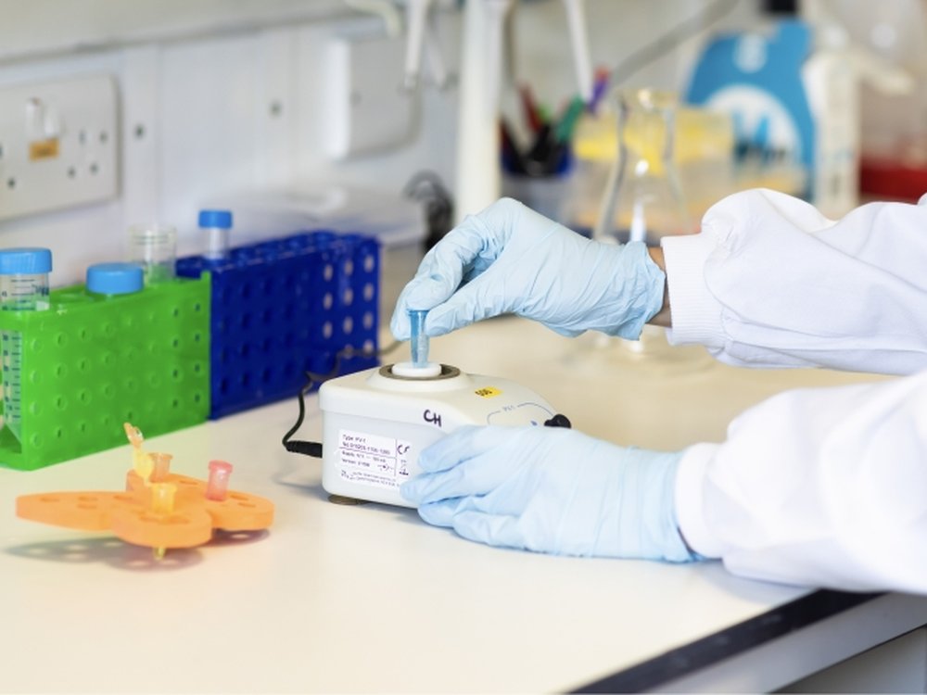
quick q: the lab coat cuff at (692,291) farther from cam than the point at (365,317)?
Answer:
no
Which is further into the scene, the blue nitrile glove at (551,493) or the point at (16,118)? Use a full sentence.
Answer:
Out of the blue nitrile glove at (551,493) and the point at (16,118), the one further from the camera is the point at (16,118).
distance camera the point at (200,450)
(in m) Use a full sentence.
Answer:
The image puts the point at (200,450) at a depth of 1.4 m.
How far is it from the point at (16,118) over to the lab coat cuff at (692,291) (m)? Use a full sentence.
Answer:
Taking depth into account, the point at (16,118) and the lab coat cuff at (692,291) are 0.5 m apart.
